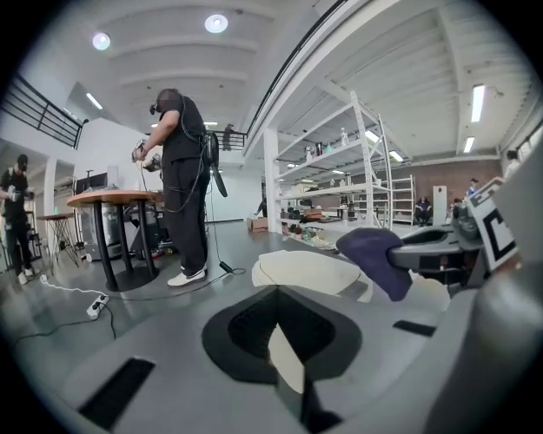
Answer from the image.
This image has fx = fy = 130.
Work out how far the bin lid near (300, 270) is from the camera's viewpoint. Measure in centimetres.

Roughly 28.7 centimetres from the viewpoint.

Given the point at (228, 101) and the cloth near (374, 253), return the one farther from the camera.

Looks like the point at (228, 101).

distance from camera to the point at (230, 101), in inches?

That's 182.7 inches.

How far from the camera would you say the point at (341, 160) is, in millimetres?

Close to 1523 millimetres.

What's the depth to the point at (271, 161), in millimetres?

Approximately 2653 millimetres.

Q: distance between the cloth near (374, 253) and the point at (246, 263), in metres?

About 1.281 metres.

